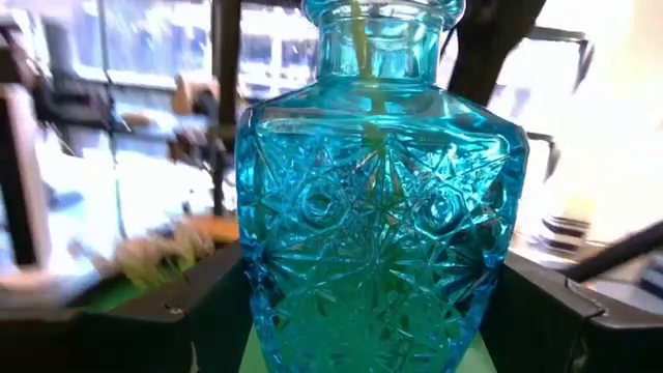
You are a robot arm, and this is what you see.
> What's the depth to the spot at (296, 149)? (Unit: centimeters) Roughly is fine. Format: JSON
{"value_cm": 8}
> The spot at (524, 286) is how far from the camera? (Unit: centimeters) Roughly is fine. Format: JSON
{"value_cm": 7}
> need distance the spot at (626, 140) to the spot at (637, 122)
(Unit: centimeters) Roughly is fine. Format: JSON
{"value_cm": 14}
> How far into the scene is the spot at (279, 214), counting from the camera? (Unit: centimeters) Roughly is fine. Format: JSON
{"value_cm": 8}
> Has the spot at (457, 241) got more than 3 cm of space between it and the camera? Format: JSON
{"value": true}
> Calculate the distance from the spot at (296, 149) to the spot at (524, 286). (Unit: centimeters) Roughly is fine. Format: JSON
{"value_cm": 6}
> How far back from the lens is the spot at (622, 209)? (Unit: centimeters) Roughly is fine. Format: JSON
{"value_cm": 265}
